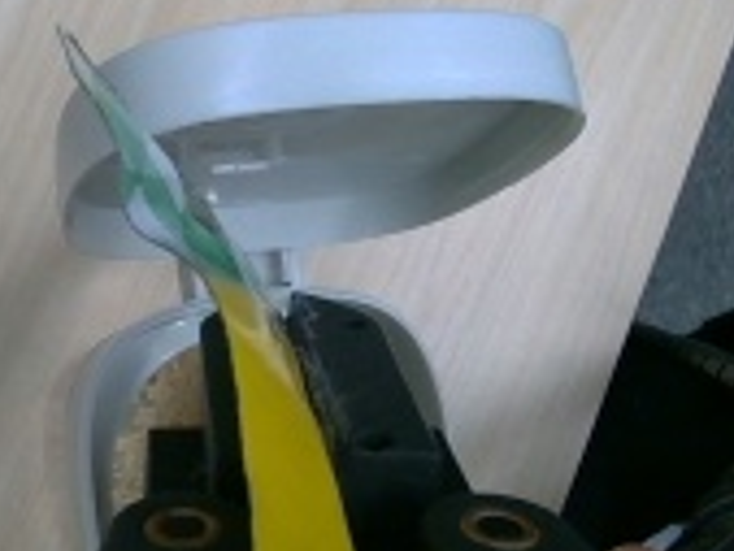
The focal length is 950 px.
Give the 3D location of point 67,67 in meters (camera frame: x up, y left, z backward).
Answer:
(0.064, 0.091, -0.278)

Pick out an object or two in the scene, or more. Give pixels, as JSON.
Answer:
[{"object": "small grey container", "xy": [132, 427]}]

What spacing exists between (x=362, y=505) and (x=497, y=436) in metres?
0.235

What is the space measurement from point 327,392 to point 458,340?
0.692ft

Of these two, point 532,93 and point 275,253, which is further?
point 275,253

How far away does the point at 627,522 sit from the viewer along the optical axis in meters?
0.348

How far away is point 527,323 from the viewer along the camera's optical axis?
32.3 cm

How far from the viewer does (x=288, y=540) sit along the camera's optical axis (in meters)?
0.074

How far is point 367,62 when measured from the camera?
0.113m

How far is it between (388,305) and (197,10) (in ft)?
0.364

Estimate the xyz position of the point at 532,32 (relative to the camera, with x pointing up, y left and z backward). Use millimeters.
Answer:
(30, -20, -125)

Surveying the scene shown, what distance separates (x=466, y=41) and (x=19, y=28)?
0.200 m

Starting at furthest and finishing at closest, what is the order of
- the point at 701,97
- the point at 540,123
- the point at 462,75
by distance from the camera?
1. the point at 701,97
2. the point at 540,123
3. the point at 462,75

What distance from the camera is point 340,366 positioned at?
114 mm

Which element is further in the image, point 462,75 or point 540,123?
point 540,123

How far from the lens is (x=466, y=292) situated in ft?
1.036

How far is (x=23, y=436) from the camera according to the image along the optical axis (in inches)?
10.20

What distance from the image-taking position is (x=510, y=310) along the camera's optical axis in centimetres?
32.1
